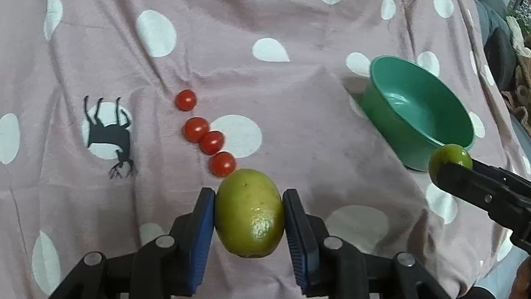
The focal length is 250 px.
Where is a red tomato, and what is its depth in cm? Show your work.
Pixel: (223, 163)
Endpoints: (211, 171), (233, 157)
Size in the image = √((233 - 211)² + (171 - 157)²) = 26 px
Real size ≈ 2.9 cm
Distance = focal length · real size / size in the image = 250 · 2.9 / 26 = 27.9 cm
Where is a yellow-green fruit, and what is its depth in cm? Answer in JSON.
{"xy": [250, 216], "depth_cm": 10.1}
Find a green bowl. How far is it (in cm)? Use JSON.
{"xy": [419, 116], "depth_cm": 38.1}
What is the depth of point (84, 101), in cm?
24.6
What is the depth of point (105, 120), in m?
0.261
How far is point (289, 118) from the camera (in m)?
0.338
